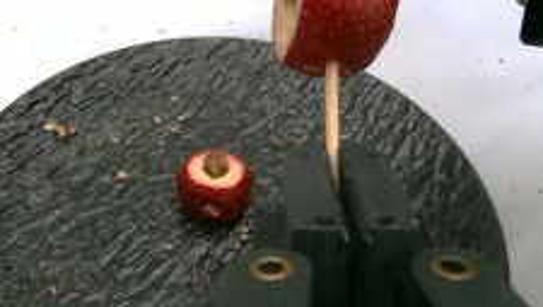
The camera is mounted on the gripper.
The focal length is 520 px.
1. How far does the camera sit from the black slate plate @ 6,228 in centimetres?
Maybe 18.5 cm.
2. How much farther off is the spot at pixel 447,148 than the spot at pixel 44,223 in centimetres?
Around 4.0 cm deeper.
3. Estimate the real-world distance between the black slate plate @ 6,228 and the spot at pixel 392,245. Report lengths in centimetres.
The distance is about 15.6 cm.
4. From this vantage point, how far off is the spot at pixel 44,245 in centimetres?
Around 18.5 cm.
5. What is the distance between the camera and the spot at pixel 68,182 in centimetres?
It's roughly 20.6 cm from the lens.
